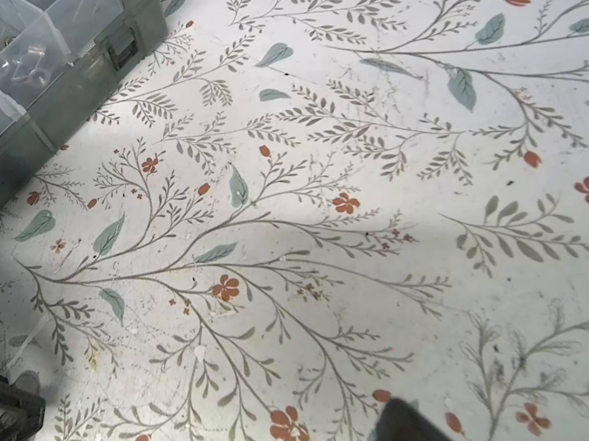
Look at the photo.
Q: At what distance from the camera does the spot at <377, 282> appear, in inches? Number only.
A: 10.5
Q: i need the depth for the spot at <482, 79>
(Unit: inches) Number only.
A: 12.9
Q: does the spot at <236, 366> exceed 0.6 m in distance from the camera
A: no
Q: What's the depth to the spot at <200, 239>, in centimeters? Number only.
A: 27.6
